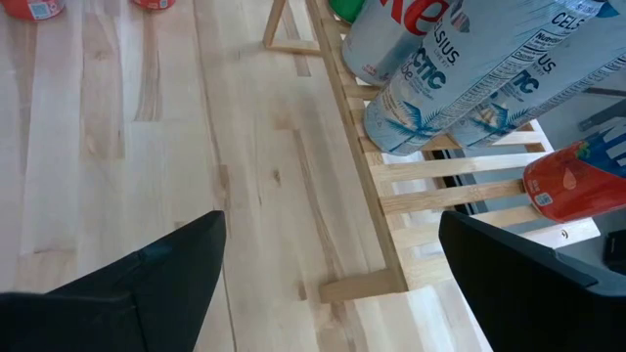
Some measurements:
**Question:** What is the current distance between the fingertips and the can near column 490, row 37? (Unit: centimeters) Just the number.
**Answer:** 13.0

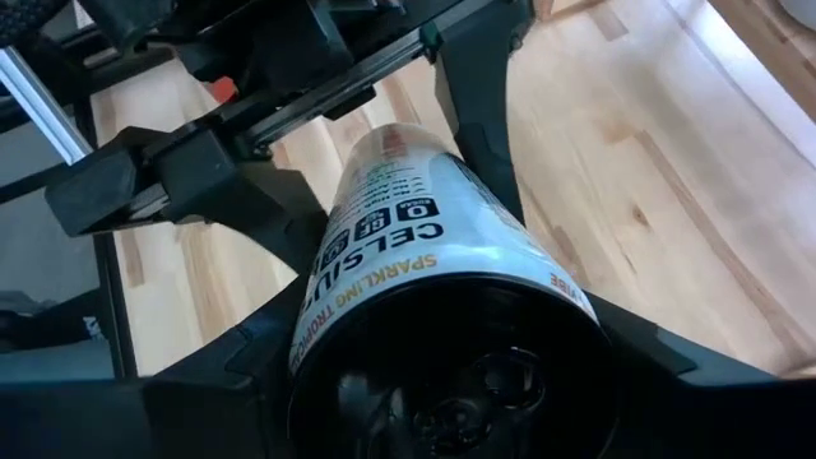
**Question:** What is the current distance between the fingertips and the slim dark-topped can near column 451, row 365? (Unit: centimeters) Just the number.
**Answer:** 4.3

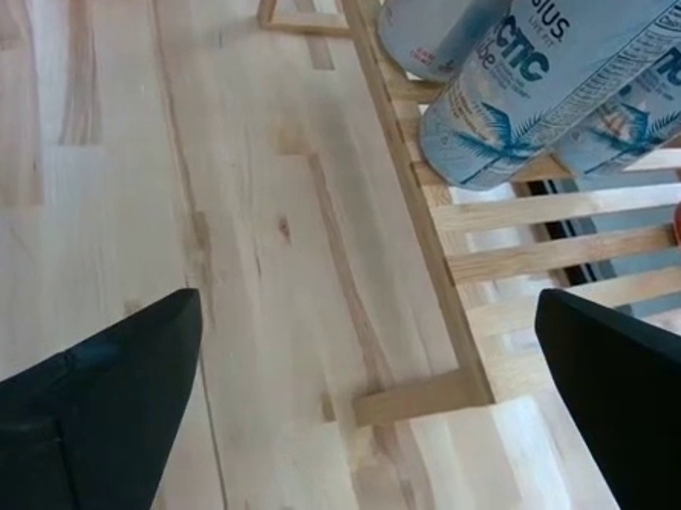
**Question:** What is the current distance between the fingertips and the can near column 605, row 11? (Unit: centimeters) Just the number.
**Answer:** 13.0

